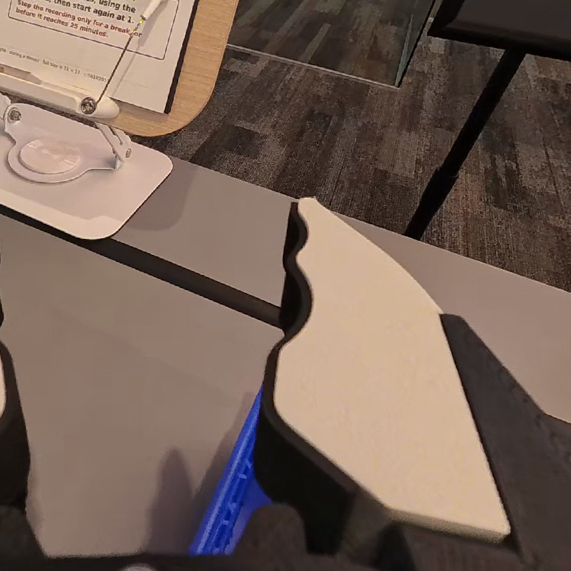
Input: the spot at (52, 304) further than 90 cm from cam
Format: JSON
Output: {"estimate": false}
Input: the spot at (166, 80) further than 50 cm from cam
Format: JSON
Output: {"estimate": false}
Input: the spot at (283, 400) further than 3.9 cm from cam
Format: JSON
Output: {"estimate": true}
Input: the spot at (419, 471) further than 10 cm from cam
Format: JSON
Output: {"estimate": false}
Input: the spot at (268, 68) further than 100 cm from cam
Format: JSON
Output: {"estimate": true}
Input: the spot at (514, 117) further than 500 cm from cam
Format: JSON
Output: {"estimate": false}
